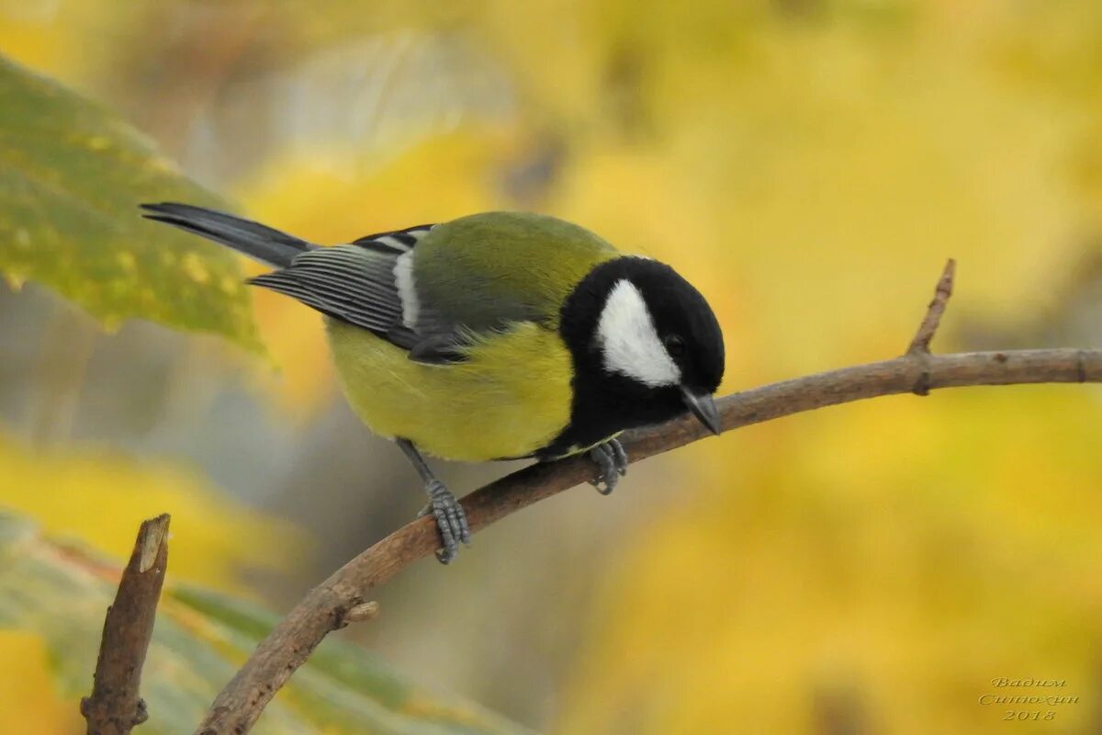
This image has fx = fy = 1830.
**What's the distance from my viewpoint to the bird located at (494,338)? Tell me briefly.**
I'd say 38.0 centimetres.

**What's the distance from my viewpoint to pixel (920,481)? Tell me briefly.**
I'd say 39.3 centimetres.

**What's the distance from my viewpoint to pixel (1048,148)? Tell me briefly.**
I'd say 39.6 centimetres.

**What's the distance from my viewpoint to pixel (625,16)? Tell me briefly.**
I'd say 41.4 centimetres.

